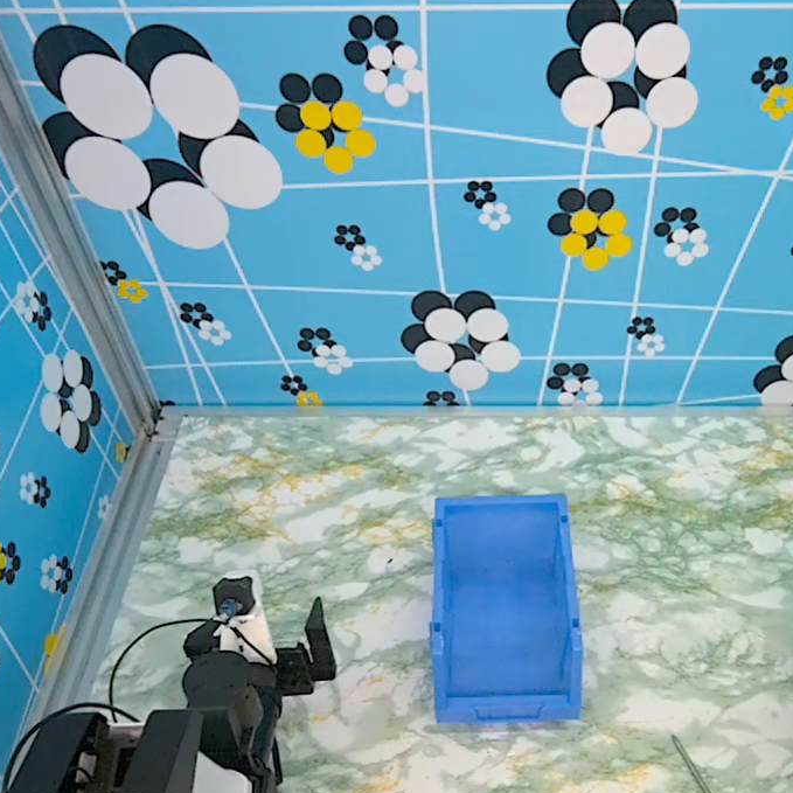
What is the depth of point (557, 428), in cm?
121.0
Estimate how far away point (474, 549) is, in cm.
102.7
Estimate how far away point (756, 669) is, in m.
0.974
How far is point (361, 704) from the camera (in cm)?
94.9
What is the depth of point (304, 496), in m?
1.132
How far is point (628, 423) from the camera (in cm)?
121.6
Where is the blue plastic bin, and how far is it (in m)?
(503, 602), 1.027 m
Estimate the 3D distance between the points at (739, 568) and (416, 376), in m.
0.516
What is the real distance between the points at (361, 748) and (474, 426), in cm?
48.3
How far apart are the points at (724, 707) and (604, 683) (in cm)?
13.3
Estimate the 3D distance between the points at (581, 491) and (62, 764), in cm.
75.0
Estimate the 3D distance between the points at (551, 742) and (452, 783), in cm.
11.3
